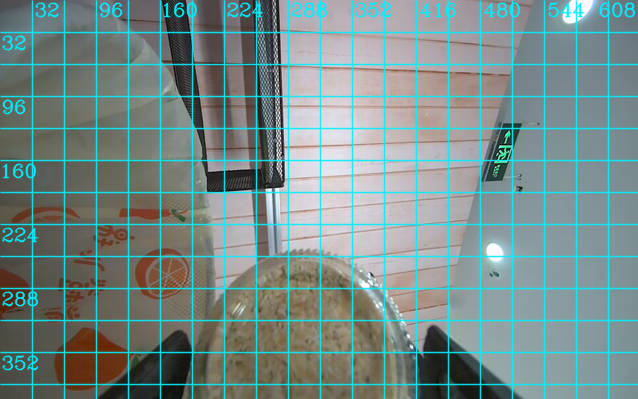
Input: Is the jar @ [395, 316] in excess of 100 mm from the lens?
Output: no
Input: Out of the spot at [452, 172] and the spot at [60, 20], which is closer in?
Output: the spot at [60, 20]
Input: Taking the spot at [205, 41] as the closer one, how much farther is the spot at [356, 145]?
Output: 136 mm
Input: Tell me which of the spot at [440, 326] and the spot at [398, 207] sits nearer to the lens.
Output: the spot at [398, 207]
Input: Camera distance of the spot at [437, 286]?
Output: 748 mm
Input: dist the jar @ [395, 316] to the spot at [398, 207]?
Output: 562 mm
